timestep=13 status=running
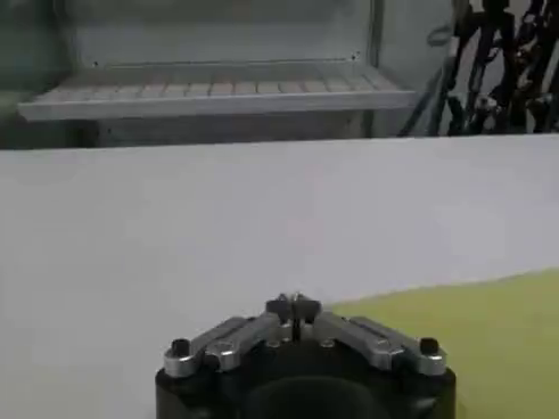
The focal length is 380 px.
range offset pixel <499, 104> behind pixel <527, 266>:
28 inches
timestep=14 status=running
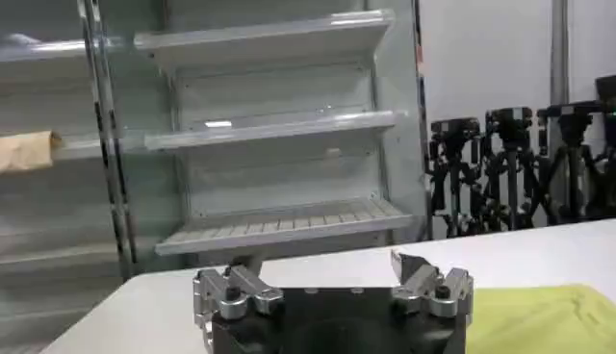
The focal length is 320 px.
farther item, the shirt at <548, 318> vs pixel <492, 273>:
Pixel <492, 273>
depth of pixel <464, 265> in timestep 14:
21 inches
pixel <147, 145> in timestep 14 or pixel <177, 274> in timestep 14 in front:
Pixel <177, 274> in timestep 14
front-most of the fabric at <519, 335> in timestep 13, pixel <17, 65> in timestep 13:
The fabric at <519, 335> in timestep 13
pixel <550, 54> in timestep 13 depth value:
39 inches
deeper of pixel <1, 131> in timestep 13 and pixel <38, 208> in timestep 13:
Pixel <1, 131> in timestep 13
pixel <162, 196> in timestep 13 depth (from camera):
13 inches
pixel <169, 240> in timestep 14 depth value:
44 inches
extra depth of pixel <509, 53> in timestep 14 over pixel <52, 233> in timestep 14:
13 inches
